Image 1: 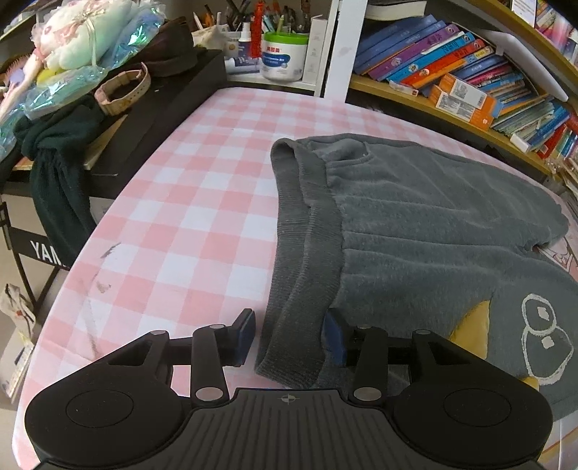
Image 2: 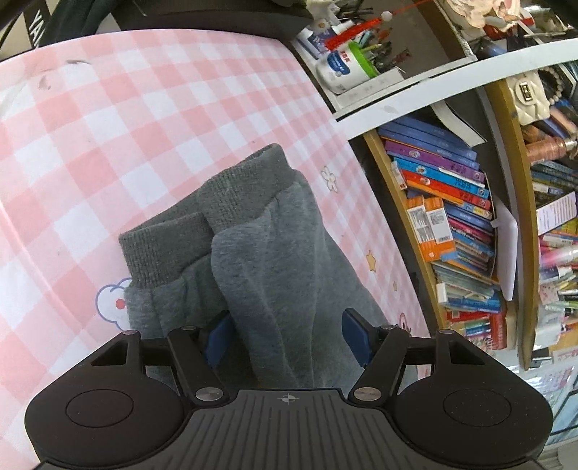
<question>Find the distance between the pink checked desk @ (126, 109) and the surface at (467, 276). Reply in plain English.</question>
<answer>They're about 0.773 m apart.</answer>
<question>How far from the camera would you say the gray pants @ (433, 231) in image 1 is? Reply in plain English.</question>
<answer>Around 0.221 m.</answer>
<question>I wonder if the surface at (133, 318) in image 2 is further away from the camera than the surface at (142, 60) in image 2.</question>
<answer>nope</answer>
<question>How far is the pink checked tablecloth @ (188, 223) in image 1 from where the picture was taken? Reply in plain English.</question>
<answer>Its depth is about 0.214 m.</answer>
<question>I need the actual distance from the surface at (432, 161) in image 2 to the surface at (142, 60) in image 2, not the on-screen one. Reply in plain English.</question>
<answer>They're about 0.543 m apart.</answer>
